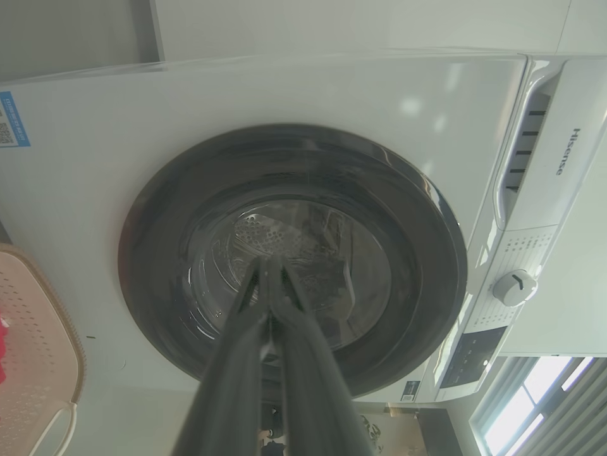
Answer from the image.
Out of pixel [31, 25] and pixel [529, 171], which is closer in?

pixel [529, 171]

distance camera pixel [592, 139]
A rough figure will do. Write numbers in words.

forty-one centimetres

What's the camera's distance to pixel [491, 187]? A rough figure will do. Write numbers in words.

forty-two centimetres

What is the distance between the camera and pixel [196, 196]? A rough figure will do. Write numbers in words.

thirty-seven centimetres

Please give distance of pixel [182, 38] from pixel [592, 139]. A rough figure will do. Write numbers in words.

one hundred two centimetres

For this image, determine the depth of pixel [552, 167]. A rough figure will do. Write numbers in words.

forty-two centimetres

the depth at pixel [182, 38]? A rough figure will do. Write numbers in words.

ninety-four centimetres

